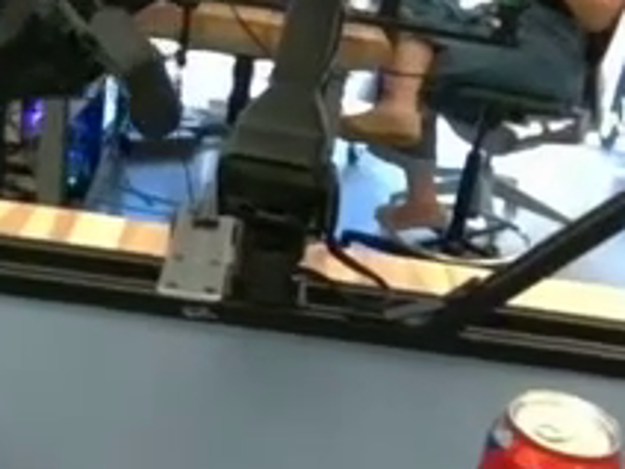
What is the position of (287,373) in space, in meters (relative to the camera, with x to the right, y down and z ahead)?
(-0.020, 0.104, 0.705)

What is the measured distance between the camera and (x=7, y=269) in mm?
761

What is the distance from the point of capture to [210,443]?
600mm

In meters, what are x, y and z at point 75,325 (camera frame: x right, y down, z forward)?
(-0.181, 0.070, 0.715)

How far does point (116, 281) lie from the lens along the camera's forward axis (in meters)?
0.765

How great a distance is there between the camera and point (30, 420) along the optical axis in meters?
0.592

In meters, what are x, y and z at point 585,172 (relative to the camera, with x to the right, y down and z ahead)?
(1.085, -0.236, 3.950)

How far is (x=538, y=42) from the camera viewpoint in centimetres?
248.3

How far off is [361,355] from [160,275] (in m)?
0.180

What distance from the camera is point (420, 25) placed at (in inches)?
81.25

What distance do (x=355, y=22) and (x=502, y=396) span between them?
1.463 m

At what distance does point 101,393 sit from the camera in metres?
0.636

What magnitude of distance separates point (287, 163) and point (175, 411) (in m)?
0.203

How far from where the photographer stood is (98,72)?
0.464 metres

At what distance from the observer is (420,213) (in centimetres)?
285.6

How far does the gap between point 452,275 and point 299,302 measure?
19.9 centimetres
